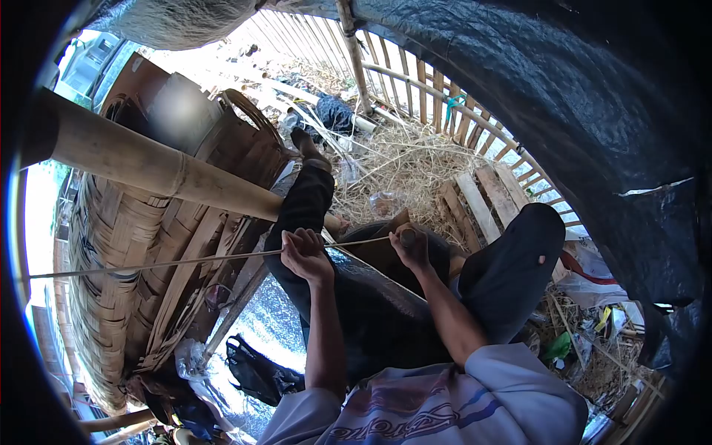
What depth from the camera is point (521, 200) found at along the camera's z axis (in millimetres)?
832

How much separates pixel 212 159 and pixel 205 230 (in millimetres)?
201

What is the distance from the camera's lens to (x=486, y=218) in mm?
814

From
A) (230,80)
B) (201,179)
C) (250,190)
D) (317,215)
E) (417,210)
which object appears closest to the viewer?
(201,179)

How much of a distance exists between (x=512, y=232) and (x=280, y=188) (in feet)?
4.51

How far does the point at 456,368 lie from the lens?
1.091 ft

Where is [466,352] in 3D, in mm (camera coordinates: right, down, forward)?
(185, 243, 328)

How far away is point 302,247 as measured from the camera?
0.36m

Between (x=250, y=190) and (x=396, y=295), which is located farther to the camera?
(x=396, y=295)

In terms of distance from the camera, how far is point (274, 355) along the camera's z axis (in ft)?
2.02

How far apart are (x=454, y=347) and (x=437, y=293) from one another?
0.12 m

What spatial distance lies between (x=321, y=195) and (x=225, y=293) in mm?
538

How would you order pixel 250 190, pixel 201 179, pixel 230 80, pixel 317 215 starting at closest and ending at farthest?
1. pixel 201 179
2. pixel 250 190
3. pixel 317 215
4. pixel 230 80

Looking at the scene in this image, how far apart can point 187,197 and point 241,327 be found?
54.2cm

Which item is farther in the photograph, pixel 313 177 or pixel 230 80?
pixel 230 80

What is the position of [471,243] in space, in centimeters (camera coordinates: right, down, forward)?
(43.6, 10.2, 85.2)

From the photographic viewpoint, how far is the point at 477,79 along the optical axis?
48.6 cm

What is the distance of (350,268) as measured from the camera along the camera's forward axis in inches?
24.38

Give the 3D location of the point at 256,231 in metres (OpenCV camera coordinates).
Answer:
(-0.356, 0.041, 0.695)

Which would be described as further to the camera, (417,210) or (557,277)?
(417,210)

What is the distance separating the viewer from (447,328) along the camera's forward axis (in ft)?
1.27

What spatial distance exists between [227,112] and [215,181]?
24.8 centimetres

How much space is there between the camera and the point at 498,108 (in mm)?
557
